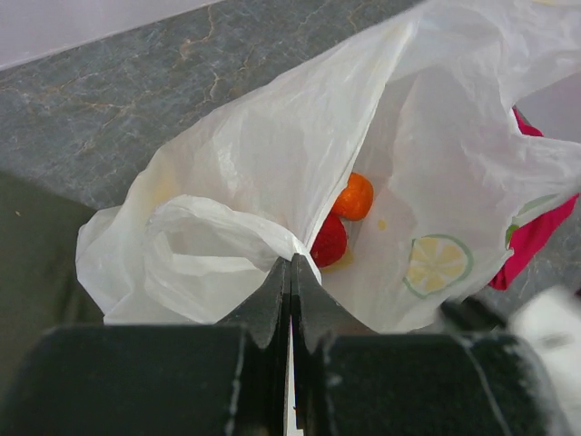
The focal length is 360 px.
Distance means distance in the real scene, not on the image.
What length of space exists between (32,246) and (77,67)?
22.7 cm

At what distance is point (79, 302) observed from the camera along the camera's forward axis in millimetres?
318

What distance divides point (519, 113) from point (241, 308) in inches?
30.44

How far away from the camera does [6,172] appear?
1.171 ft

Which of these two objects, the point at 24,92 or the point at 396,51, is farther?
the point at 24,92

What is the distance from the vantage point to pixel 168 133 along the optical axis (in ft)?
1.401

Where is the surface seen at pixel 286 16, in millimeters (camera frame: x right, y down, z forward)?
(-14, -317, 553)

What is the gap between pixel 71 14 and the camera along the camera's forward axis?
1.286ft

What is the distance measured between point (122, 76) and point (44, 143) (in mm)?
121

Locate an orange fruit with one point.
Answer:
(352,195)

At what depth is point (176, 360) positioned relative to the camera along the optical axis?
3.2 centimetres

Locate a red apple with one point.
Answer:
(329, 241)

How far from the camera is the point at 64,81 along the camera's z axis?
40.6 centimetres

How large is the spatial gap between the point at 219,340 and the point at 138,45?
20.35 inches

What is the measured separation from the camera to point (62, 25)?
396 millimetres

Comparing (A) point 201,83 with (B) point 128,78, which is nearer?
(B) point 128,78

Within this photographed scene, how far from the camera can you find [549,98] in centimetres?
65.4

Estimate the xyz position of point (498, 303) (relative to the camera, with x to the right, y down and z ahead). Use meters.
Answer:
(0.295, 0.123, 0.511)

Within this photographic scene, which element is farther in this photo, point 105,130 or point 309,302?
point 105,130
